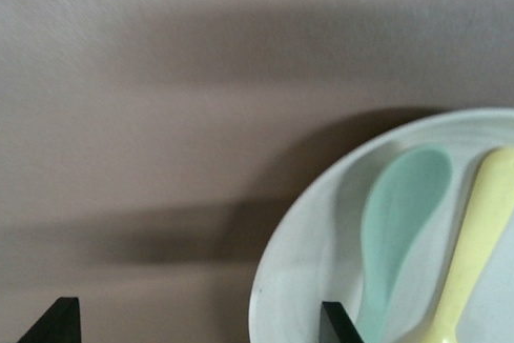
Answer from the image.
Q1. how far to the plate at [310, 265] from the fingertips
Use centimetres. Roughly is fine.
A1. 7 cm.

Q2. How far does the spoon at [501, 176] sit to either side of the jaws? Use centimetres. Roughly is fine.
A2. 14 cm right.

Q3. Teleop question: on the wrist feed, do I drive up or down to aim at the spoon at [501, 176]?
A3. Up.

